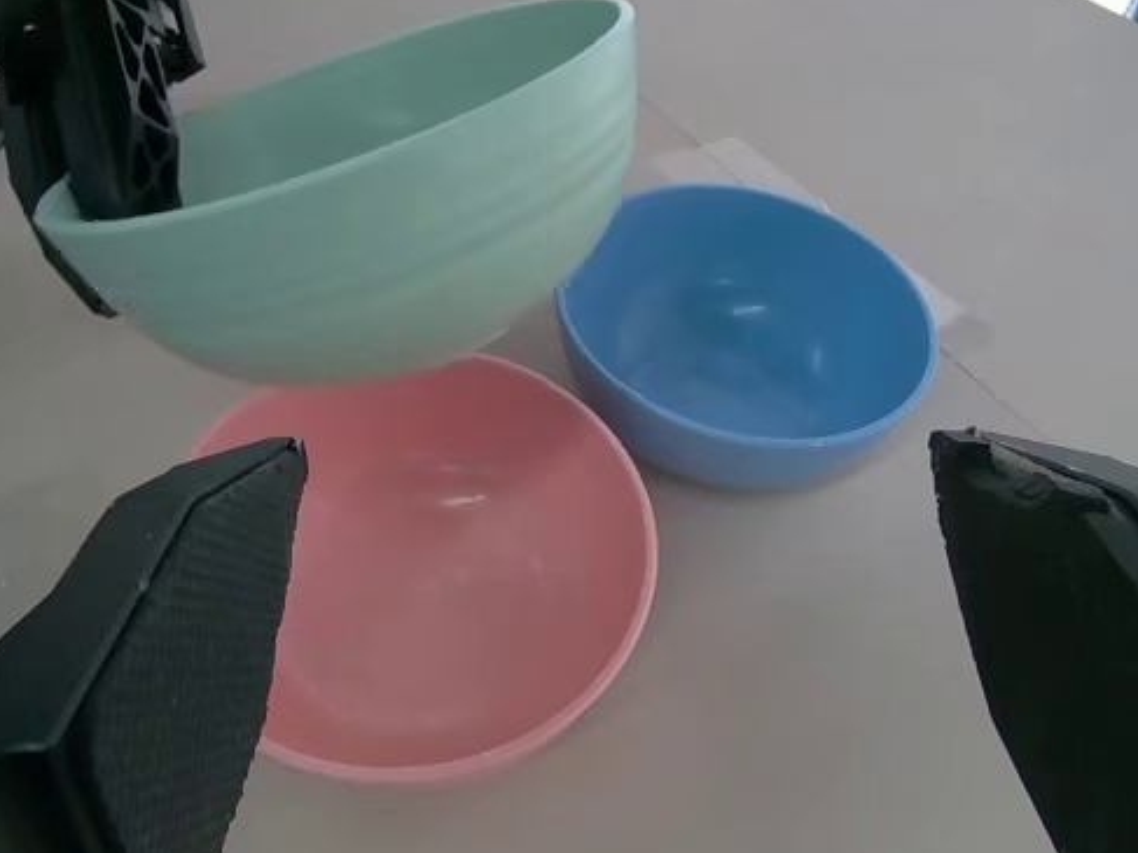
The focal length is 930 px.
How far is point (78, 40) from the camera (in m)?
0.203
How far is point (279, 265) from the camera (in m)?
0.166
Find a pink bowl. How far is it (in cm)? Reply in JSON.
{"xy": [470, 590], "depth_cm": 29.0}
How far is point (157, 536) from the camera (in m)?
0.072
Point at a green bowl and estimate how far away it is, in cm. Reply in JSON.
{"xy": [389, 199], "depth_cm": 16.3}
